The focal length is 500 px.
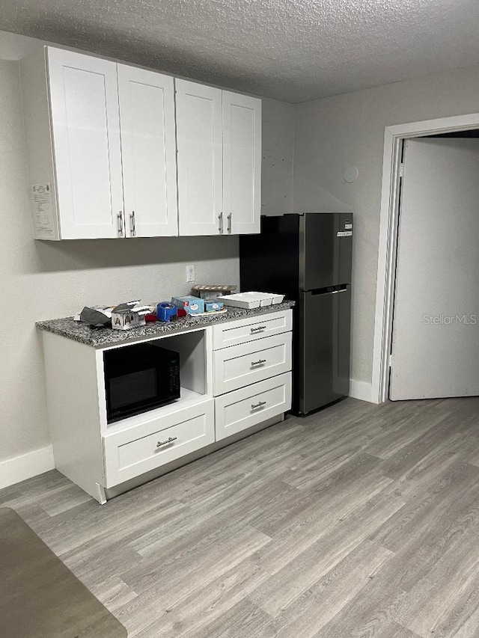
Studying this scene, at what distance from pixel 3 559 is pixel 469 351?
387 cm

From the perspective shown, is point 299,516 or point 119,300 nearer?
point 299,516

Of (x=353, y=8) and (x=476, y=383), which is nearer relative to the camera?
(x=353, y=8)

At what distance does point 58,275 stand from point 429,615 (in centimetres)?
247

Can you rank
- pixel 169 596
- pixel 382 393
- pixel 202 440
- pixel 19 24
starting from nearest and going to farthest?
pixel 169 596 < pixel 19 24 < pixel 202 440 < pixel 382 393

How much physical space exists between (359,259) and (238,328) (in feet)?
4.51

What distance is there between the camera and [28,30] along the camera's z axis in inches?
101

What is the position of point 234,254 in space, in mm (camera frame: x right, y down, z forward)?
(-38, -508, 3965)

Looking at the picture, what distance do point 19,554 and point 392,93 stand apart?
3.69m

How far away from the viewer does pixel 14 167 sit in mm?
2701

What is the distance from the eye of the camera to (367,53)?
2.96 metres

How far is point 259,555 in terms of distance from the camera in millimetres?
2256

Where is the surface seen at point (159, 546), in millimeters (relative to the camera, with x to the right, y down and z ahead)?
(-369, 1054, 2328)

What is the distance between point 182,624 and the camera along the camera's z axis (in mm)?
1875

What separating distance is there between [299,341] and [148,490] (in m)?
1.50

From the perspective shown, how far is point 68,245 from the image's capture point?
2947mm

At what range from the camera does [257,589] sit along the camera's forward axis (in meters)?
2.05

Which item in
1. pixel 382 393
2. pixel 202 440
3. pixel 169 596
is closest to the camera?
pixel 169 596

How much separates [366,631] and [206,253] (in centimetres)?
262

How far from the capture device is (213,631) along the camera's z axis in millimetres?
1841

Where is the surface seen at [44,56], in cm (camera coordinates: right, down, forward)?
(-94, -126, 241)

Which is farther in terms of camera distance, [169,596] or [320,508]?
[320,508]

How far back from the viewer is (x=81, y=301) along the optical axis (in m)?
3.04
